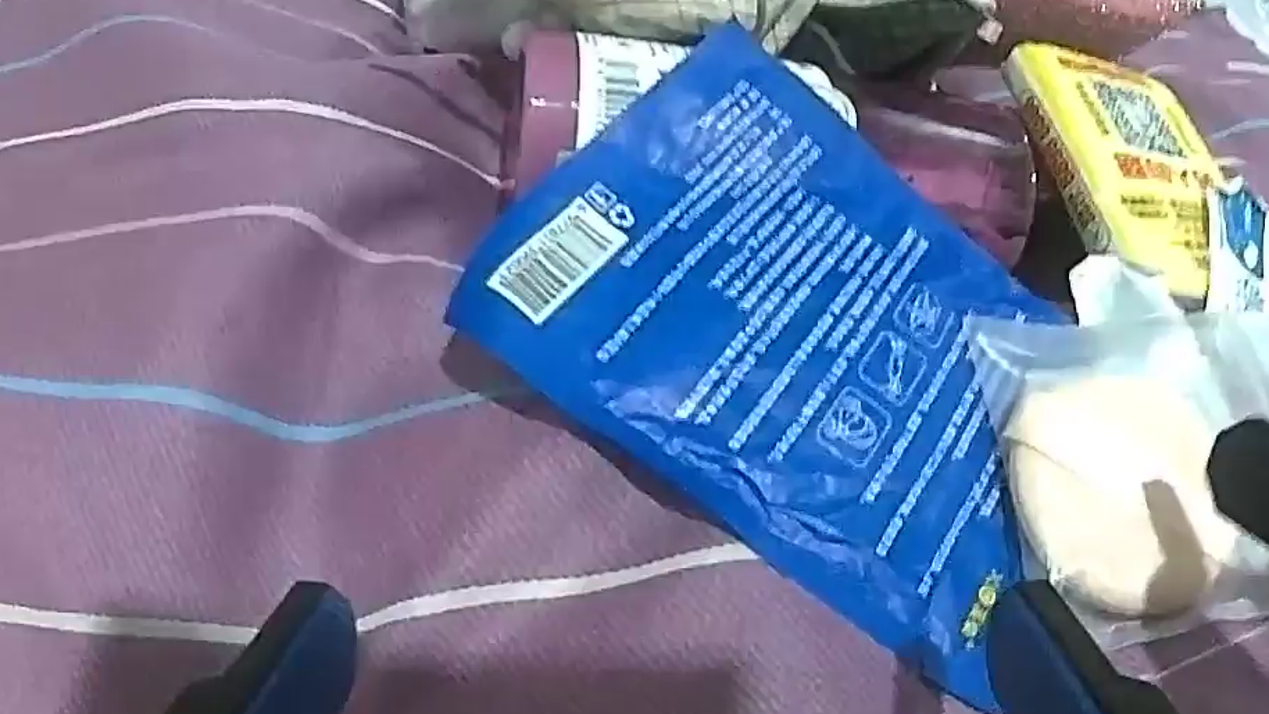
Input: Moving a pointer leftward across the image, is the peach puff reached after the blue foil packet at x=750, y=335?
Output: No
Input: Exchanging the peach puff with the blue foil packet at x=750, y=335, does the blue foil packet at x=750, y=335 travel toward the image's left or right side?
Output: Right
